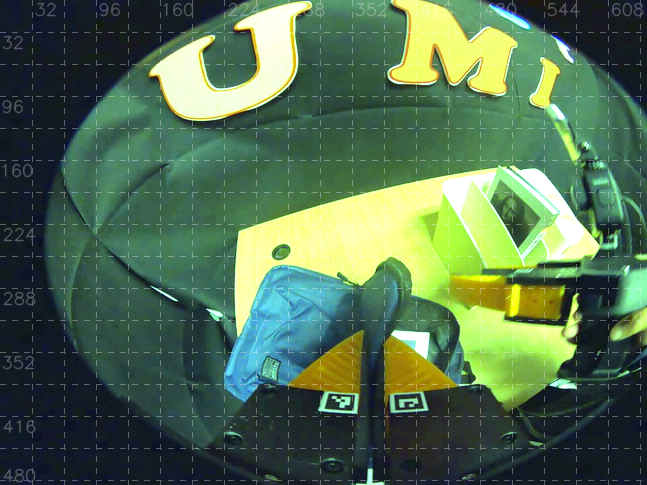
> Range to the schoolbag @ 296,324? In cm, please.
35.9 centimeters
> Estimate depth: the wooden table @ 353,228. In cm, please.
60.3 centimeters
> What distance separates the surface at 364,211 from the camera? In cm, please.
63.4 centimeters
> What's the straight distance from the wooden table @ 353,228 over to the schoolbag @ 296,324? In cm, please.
34.9 centimeters
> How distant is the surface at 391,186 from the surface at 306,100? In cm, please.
42.8 centimeters
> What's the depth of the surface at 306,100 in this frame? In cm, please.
35.3 centimeters
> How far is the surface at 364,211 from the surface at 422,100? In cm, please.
40.3 centimeters
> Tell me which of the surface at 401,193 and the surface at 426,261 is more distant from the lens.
the surface at 401,193
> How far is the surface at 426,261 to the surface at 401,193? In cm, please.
28.9 centimeters
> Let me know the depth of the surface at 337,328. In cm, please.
34.5 centimeters
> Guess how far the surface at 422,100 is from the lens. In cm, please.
36.5 centimeters
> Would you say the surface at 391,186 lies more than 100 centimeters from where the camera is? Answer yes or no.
no
